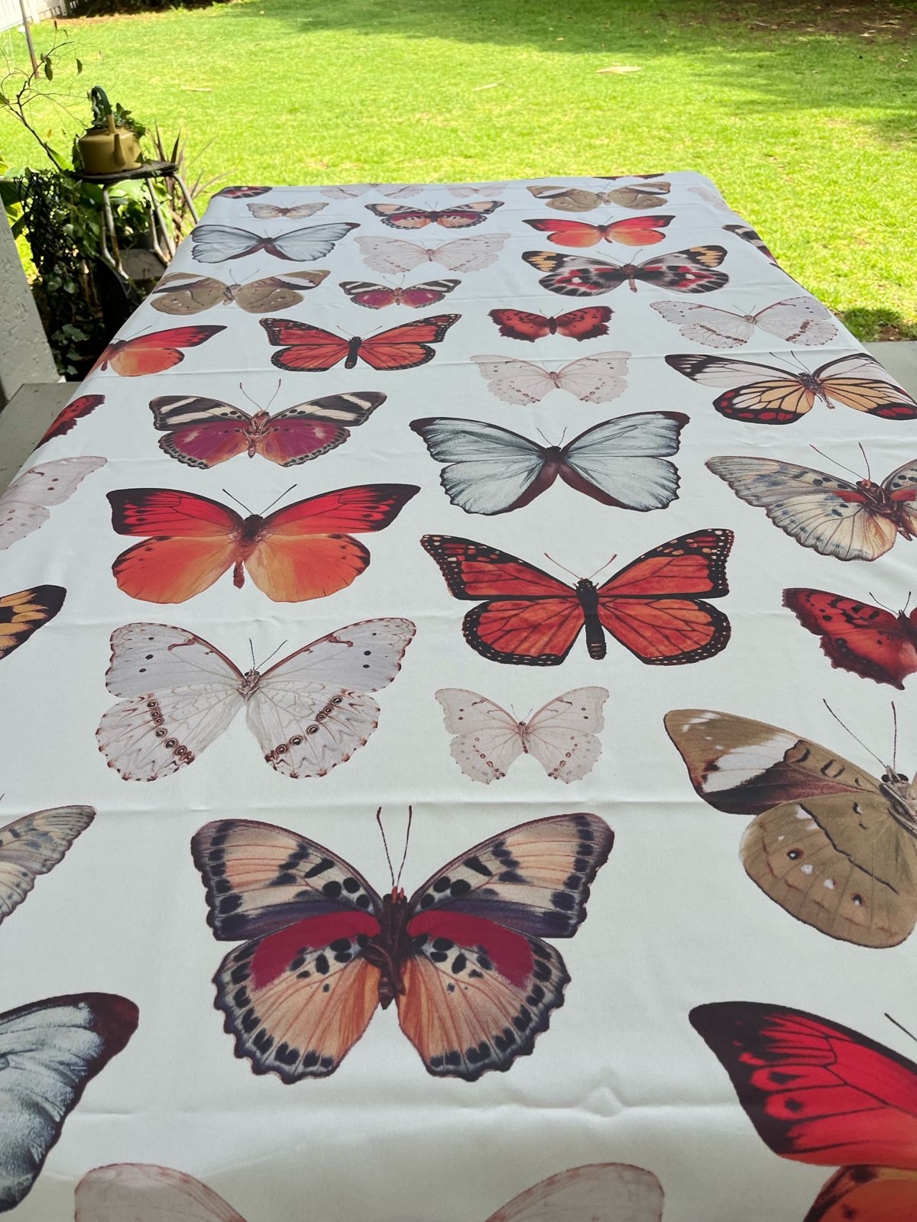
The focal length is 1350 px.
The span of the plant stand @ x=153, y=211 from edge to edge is 10.2 in.
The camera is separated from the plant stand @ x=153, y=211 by 121.9 in.
